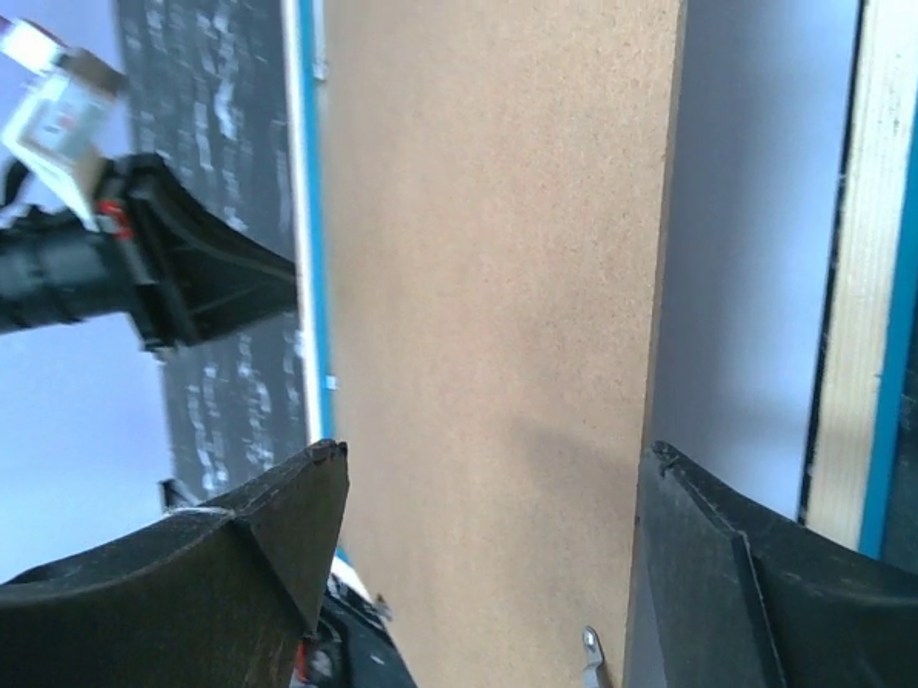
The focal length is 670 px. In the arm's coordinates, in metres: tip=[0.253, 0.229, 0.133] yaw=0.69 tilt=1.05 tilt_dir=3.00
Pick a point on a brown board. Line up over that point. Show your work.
Brown board: at (498, 100)
Going straight down, the gripper lands at: (633, 419)
Gap right in the image ~ -0.063 m
Gap up in the image ~ 0.095 m
Image right, in the arm's axes = (cos(yaw), sin(yaw)) = (cos(0.69), sin(0.69)) = (0.771, 0.637)
Image up, in the arm's axes = (-sin(yaw), cos(yaw)) = (-0.637, 0.771)
Move = gap right * image right + gap up * image up = -0.063 * (0.771, 0.637) + 0.095 * (-0.637, 0.771) = (-0.109, 0.033) m
New position = tip + move = (0.253, 0.229) + (-0.109, 0.033) = (0.144, 0.262) m
Distance to move = sqrt((-0.109)**2 + 0.033**2) = 0.114 m
Lined up before the move (within 0.02 m)? 0.114 >= 0.02, so no
